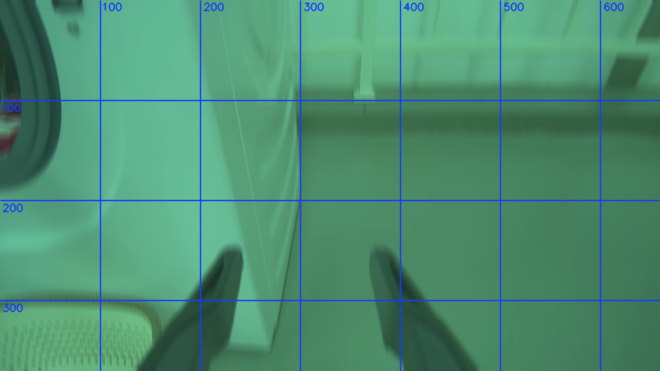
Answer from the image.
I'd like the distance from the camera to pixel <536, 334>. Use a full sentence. In camera coordinates, pixel <536, 334> has a depth of 51.0 cm.
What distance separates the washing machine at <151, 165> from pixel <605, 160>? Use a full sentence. The distance from the washing machine at <151, 165> to pixel <605, 160> is 114.3 cm.
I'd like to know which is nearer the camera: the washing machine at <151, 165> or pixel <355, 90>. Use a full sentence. Between pixel <355, 90> and the washing machine at <151, 165>, the nearer to the camera turns out to be the washing machine at <151, 165>.
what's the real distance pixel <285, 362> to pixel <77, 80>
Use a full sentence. The real-world distance between pixel <285, 362> and pixel <77, 80> is approximately 43.7 cm.
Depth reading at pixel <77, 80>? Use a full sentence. The range from the camera to pixel <77, 80> is 25.4 cm.
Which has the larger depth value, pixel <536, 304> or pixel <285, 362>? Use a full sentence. In terms of distance to the camera, between pixel <536, 304> and pixel <285, 362> the larger belongs to pixel <536, 304>.
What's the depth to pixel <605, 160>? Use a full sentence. The distance between the lens and pixel <605, 160> is 96.1 cm.
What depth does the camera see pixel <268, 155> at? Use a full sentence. In camera coordinates, pixel <268, 155> has a depth of 43.0 cm.
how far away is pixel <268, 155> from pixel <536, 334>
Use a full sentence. The vector from pixel <536, 334> to pixel <268, 155> has a length of 50.1 cm.
